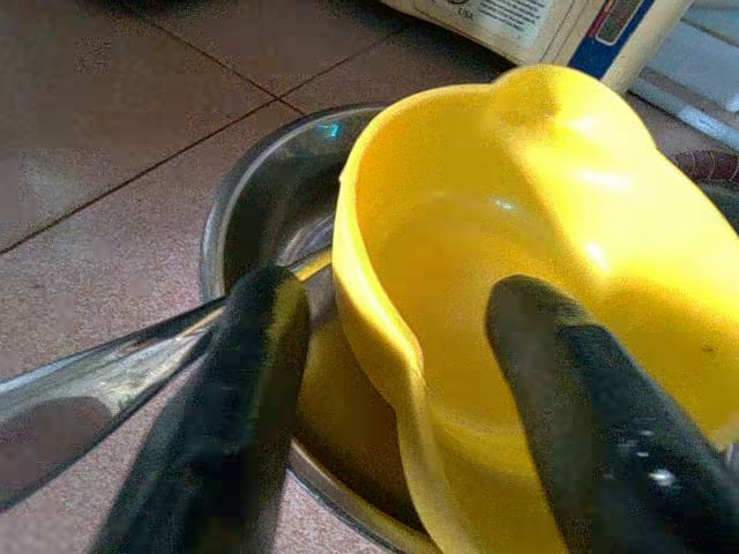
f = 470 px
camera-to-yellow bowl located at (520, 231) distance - 6.9 inches.
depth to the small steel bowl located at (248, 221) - 6.1 inches.
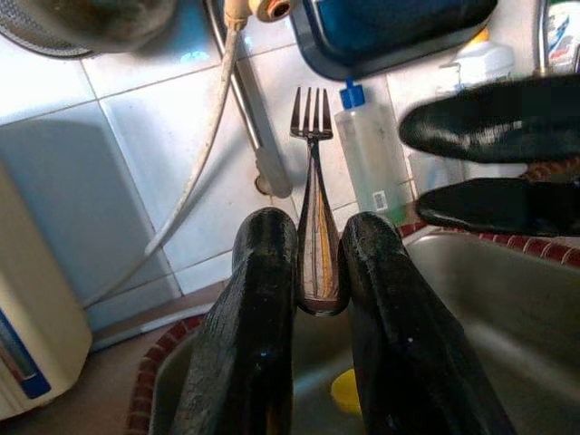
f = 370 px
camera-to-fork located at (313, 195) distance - 4.6 inches.
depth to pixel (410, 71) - 21.5 inches.
